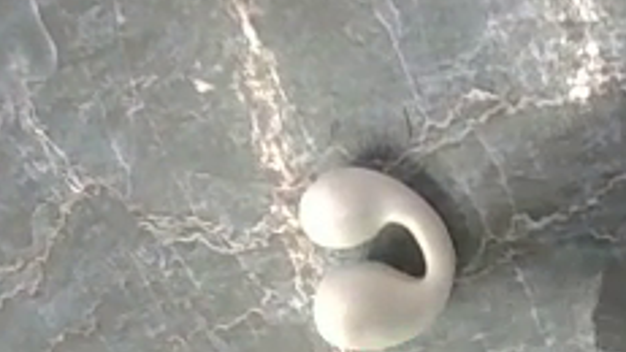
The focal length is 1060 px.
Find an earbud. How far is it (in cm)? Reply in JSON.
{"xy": [372, 307], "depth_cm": 16.2}
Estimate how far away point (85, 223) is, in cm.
19.6
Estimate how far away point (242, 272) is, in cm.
18.4
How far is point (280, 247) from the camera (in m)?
0.177
